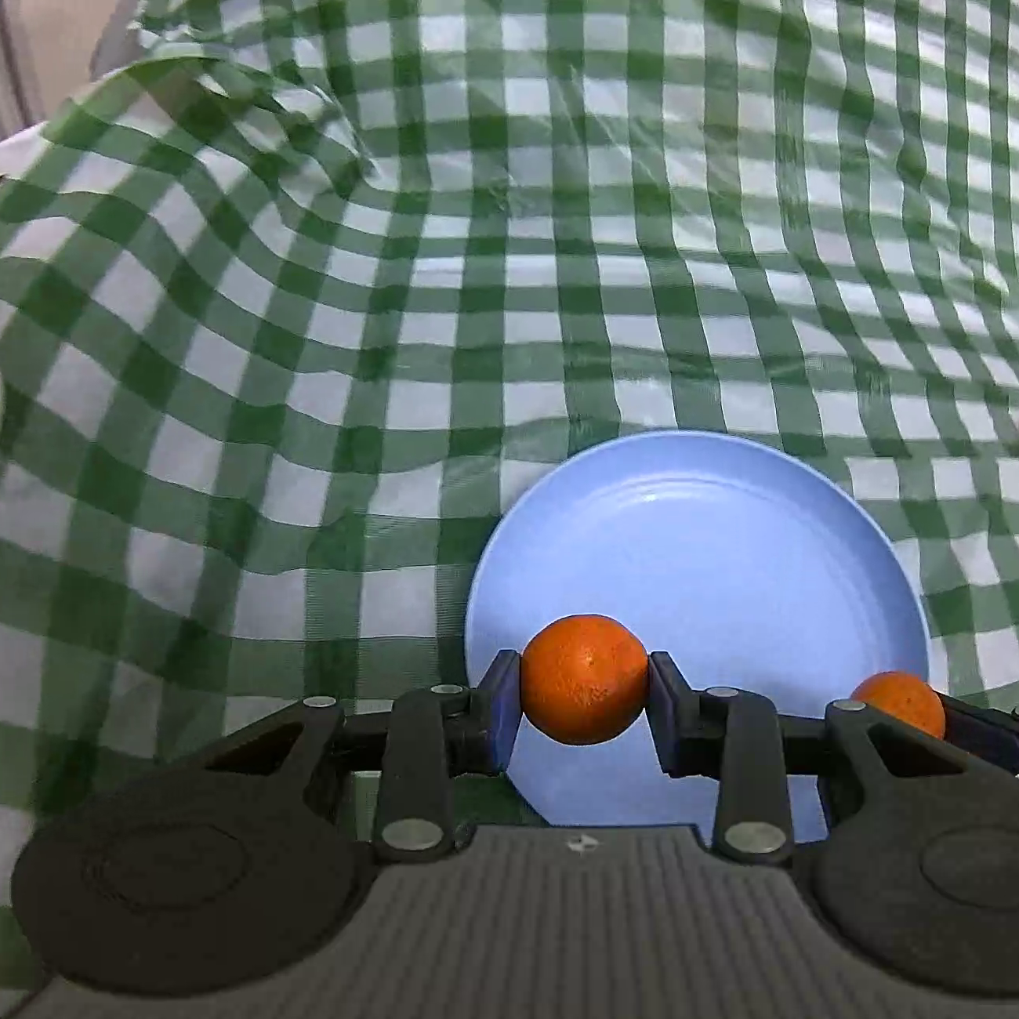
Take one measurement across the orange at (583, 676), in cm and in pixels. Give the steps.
True span ~ 3.2 cm
Endpoints: (583, 615), (583, 744)
Apparent span = 744 - 615 = 129 px
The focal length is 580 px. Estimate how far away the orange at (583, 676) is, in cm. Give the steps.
Depth = focal length * true span / apparent span = 580 * 3.2 / 129 = 14.4 cm
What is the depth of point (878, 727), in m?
0.086
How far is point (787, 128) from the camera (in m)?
0.381
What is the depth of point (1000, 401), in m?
0.357
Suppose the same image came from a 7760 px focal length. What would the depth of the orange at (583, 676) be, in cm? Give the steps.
Depth = focal length * true span / apparent span = 7760 * 3.2 / 129 = 192.5 cm
